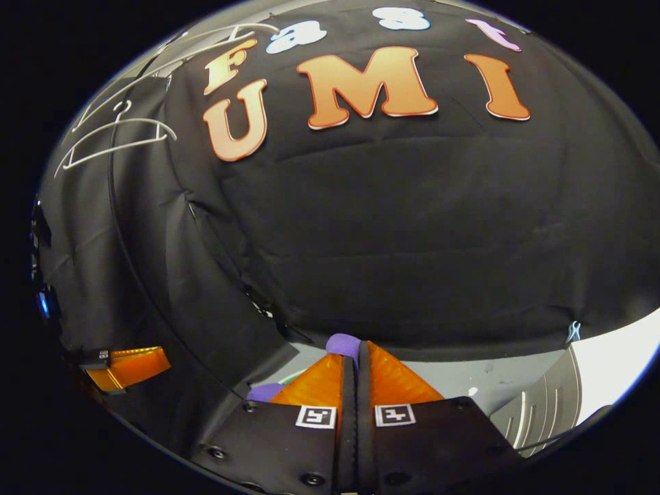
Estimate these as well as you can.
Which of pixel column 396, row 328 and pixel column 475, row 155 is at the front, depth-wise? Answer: pixel column 475, row 155
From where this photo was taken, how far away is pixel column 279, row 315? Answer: 1111 mm
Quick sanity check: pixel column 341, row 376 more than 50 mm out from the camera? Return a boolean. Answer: true
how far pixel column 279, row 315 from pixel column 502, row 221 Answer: 1124 mm
